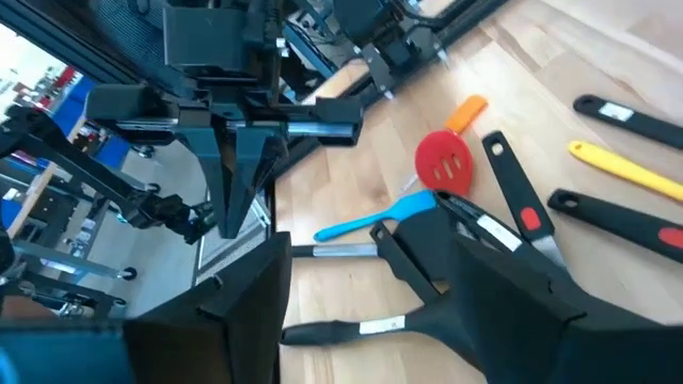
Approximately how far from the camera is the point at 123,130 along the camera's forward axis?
254 mm

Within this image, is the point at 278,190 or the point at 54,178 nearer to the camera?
the point at 278,190

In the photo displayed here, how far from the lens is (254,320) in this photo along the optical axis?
0.072m

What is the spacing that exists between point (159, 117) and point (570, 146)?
38.6cm

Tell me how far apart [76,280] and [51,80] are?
104.05 inches

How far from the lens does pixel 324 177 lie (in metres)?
0.624

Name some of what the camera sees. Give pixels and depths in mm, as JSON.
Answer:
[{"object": "blue-handled spatula", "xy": [363, 223], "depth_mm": 497}, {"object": "orange handle", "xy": [466, 113], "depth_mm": 471}]

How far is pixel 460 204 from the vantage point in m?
0.345

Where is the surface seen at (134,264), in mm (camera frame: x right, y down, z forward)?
(-1991, 720, 3337)

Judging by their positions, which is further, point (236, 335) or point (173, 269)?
point (173, 269)

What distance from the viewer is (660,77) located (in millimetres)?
337

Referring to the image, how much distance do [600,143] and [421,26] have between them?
0.351 m

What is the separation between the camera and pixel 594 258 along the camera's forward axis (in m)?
0.301

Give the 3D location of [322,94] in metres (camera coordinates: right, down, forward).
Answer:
(-0.038, -0.212, 0.767)

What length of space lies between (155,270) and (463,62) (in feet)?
10.268

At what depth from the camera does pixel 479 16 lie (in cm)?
54.6

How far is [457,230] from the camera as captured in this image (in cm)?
36.1

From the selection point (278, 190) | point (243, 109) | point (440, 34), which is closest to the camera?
point (243, 109)
